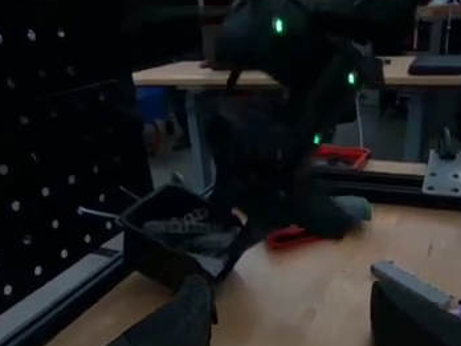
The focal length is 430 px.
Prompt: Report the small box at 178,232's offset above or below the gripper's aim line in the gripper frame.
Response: 9.5 cm down

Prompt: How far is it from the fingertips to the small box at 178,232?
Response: roughly 32.7 cm

